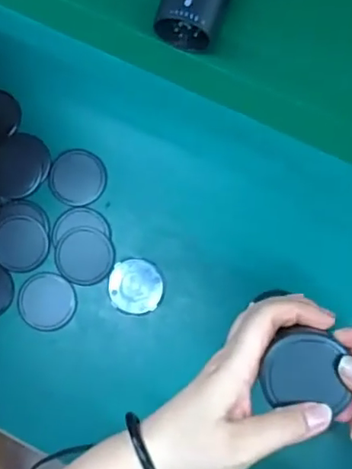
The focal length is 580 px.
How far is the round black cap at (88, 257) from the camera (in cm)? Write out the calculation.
Opposite edges: (54, 255), (115, 255)
Physical size ≈ 5.3 cm
Size in the image = 115 − 54 = 61 px
Depth = focal length × physical size / size in the image = 580 × 5.3 / 61 = 50.4 cm
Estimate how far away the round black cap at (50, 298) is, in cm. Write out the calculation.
Opposite edges: (16, 302), (77, 302)
Physical size ≈ 5.3 cm
Size in the image = 77 − 16 = 61 px
Depth = focal length × physical size / size in the image = 580 × 5.3 / 61 = 50.4 cm
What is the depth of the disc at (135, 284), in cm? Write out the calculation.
Opposite edges: (135, 258), (135, 315)
Physical size ≈ 5.0 cm
Size in the image = 315 − 258 = 57 px
Depth = focal length × physical size / size in the image = 580 × 5.0 / 57 = 50.9 cm
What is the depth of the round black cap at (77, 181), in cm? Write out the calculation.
Opposite edges: (48, 177), (107, 177)
Physical size ≈ 5.3 cm
Size in the image = 107 − 48 = 59 px
Depth = focal length × physical size / size in the image = 580 × 5.3 / 59 = 52.1 cm
